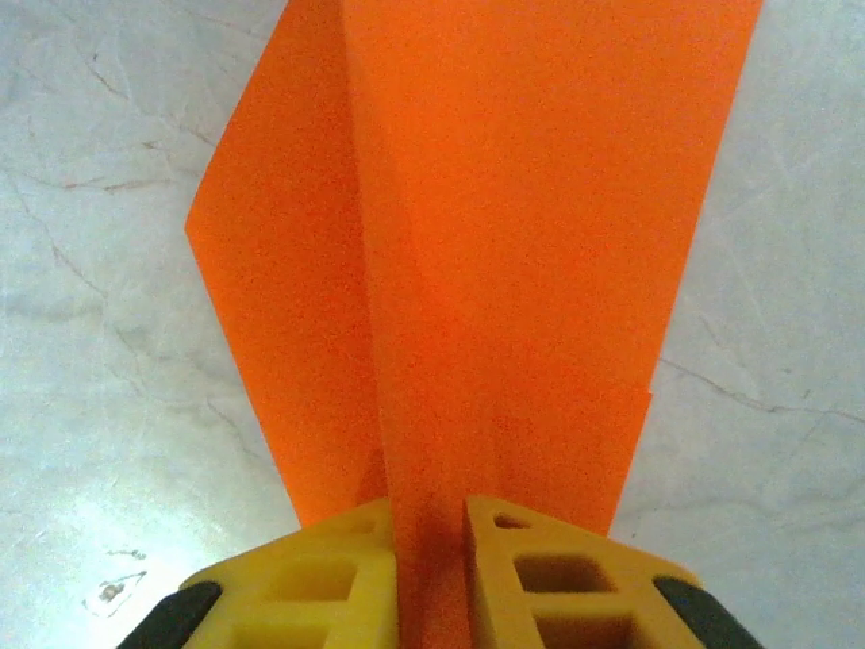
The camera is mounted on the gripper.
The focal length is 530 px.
the paper plane @ (x=512, y=271) left or right of hand - right
sensor-to-paper plane @ (x=512, y=271) distance - 4in
